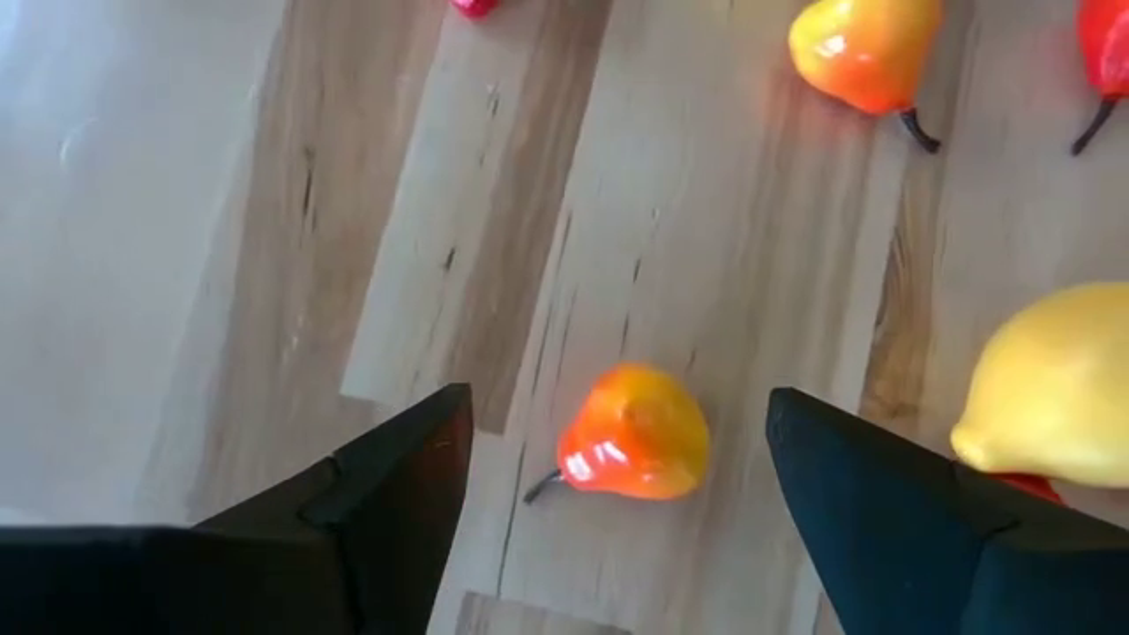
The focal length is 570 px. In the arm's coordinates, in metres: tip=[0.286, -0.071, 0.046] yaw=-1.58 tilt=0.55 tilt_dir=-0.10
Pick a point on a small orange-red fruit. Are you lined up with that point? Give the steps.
Small orange-red fruit: at (635, 433)
Going straight down, the gripper lands at: (612, 423)
Error right in the image ~ 0.005 m
Error up in the image ~ -0.002 m
Image right, in the arm's axes = (cos(yaw), sin(yaw)) = (cos(-1.58), sin(-1.58)) = (-0.009, -1.000)
Image up, in the arm's axes = (-sin(yaw), cos(yaw)) = (1.000, -0.009)
Move = error right * image right + error up * image up = 0.005 * (-0.009, -1.000) + (-0.002) * (1.000, -0.009) = (-0.002, -0.005) m
Target = tip + move = (0.286, -0.071) + (-0.002, -0.005) = (0.284, -0.076) m
Distance to move = sqrt((-0.002)**2 + (-0.005)**2) = 0.005 m
Lined up (within 0.02 m)? 0.005 < 0.02, so yes
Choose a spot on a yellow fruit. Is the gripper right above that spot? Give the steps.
Yellow fruit: at (1059, 388)
Going straight down, the gripper lands at: (612, 423)
Error right in the image ~ 0.091 m
Error up in the image ~ 0.006 m
Image right, in the arm's axes = (cos(yaw), sin(yaw)) = (cos(-1.58), sin(-1.58)) = (-0.009, -1.000)
Image up, in the arm's axes = (-sin(yaw), cos(yaw)) = (1.000, -0.009)
Move = error right * image right + error up * image up = 0.091 * (-0.009, -1.000) + 0.006 * (1.000, -0.009) = (0.005, -0.091) m
Target = tip + move = (0.286, -0.071) + (0.005, -0.091) = (0.291, -0.162) m
Distance to move = sqrt(0.005**2 + (-0.091)**2) = 0.091 m
Lined up (within 0.02 m)? 0.091 >= 0.02, so no
